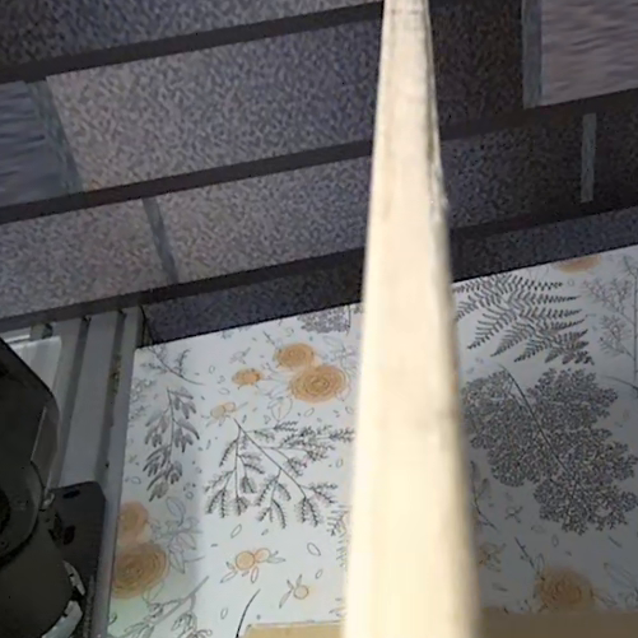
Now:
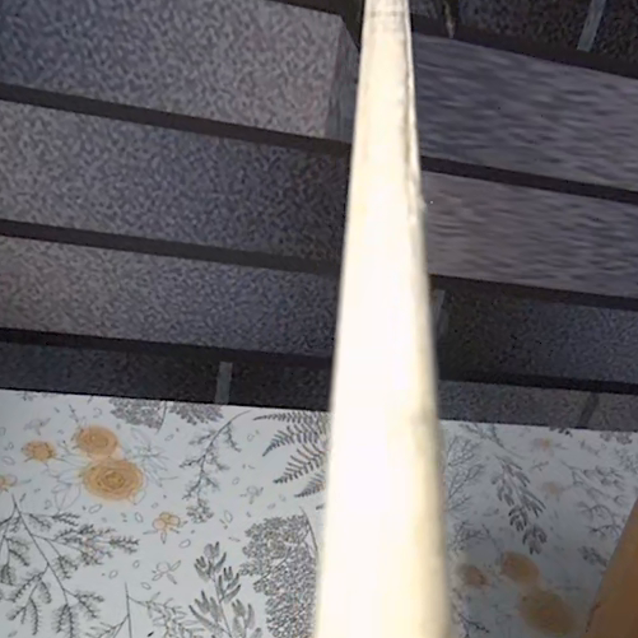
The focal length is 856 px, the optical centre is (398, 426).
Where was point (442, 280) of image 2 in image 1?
[591, 101]
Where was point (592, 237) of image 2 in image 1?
out of view
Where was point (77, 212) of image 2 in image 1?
[224, 147]
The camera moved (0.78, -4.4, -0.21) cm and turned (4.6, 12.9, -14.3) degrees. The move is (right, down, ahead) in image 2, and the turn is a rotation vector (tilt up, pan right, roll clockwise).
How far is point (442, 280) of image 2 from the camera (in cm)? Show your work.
In image 1: (591, 101)
Lens distortion: small, but non-square pixels can throw off triangulation
Depth ≈ 72.0 cm
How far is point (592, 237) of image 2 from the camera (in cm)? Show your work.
In image 1: out of view, so can't triangulate
Depth ≈ 72.5 cm
